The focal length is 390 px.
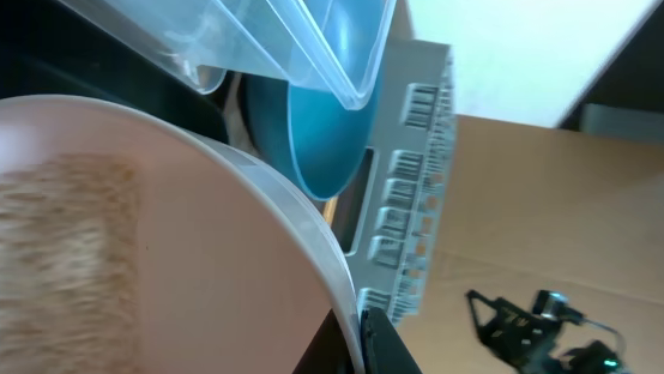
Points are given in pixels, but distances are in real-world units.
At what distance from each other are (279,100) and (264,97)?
0.055 feet

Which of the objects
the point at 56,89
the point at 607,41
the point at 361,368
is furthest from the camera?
the point at 607,41

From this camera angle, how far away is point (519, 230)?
3.428ft

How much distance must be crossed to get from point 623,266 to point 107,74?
1.176 meters

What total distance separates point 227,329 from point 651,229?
3.856ft

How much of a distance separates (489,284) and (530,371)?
0.550 metres

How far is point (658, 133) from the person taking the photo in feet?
3.113

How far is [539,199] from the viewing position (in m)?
1.041

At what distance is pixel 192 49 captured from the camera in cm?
20.8

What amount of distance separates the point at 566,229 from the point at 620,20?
0.598 meters

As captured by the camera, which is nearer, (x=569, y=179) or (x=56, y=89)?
(x=56, y=89)

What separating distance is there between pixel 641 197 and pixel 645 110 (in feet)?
0.728

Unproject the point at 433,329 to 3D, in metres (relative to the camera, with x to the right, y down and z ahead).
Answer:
(0.286, 0.401, 1.080)

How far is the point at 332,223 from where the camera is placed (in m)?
0.510

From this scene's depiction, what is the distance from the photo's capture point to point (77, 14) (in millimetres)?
163

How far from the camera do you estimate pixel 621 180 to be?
0.982 m

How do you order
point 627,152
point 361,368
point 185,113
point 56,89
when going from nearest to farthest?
point 361,368, point 56,89, point 185,113, point 627,152

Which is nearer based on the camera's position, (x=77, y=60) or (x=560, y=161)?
(x=77, y=60)

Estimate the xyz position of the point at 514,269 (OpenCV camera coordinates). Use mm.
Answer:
(500, 225, 1035)

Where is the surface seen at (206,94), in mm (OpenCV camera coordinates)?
(-76, -57, 241)

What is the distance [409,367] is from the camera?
0.063 meters

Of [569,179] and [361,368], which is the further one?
[569,179]

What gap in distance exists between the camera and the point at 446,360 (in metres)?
1.055
